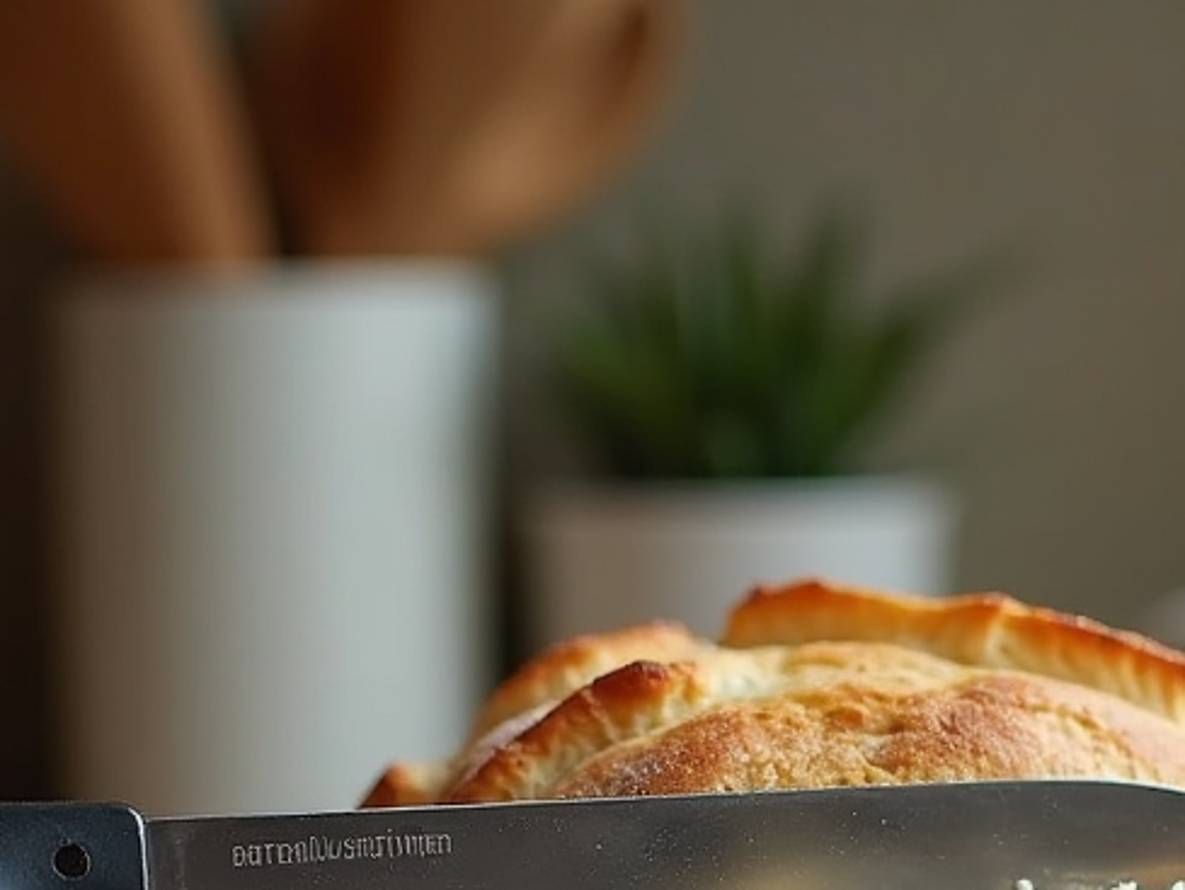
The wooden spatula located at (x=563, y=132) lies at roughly 1.28 meters from the camera.
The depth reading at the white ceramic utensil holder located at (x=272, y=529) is 1.23 meters.
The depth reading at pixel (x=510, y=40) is 1.20 meters.
